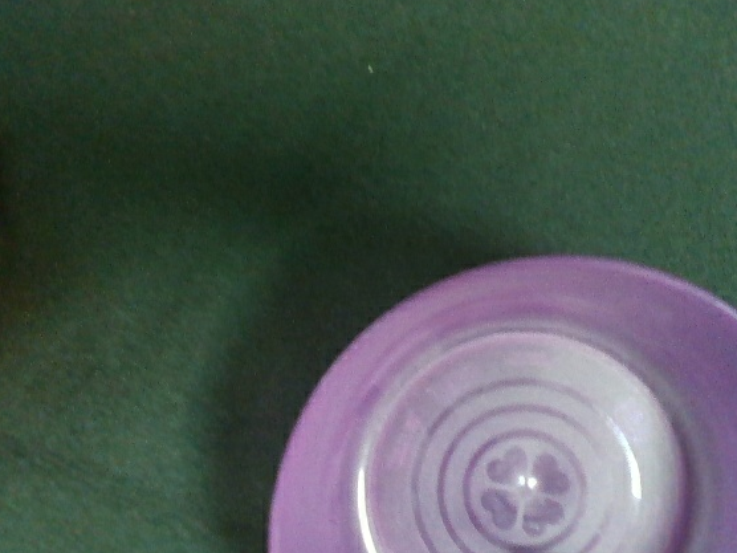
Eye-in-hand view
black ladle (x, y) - No black ladle visible.
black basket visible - False.
